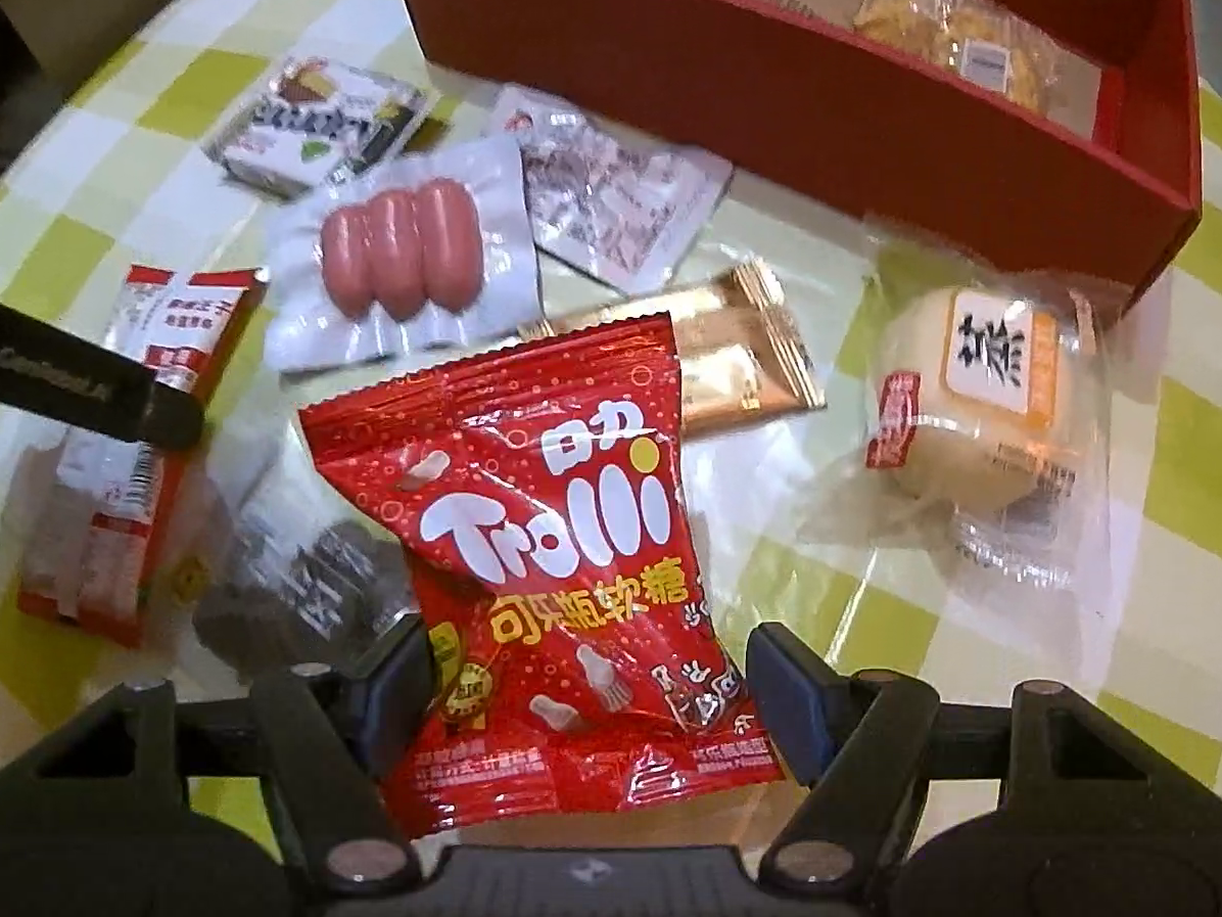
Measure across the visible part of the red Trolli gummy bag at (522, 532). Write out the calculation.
Actual span ≈ 8.3 cm
Edges: (480, 356), (589, 810)
Span in pixels = √((589 - 480)² + (810 - 356)²) = 467 px
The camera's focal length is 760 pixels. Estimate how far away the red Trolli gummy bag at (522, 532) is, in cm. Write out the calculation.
Distance = focal length × actual span / span in pixels = 760 × 8.3 / 467 = 13.5 cm
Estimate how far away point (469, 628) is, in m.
0.13
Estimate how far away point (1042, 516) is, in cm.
17.7
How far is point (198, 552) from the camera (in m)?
0.21
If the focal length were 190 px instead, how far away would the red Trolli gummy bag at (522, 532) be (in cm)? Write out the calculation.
Distance = focal length × actual span / span in pixels = 190 × 8.3 / 467 = 3.4 cm
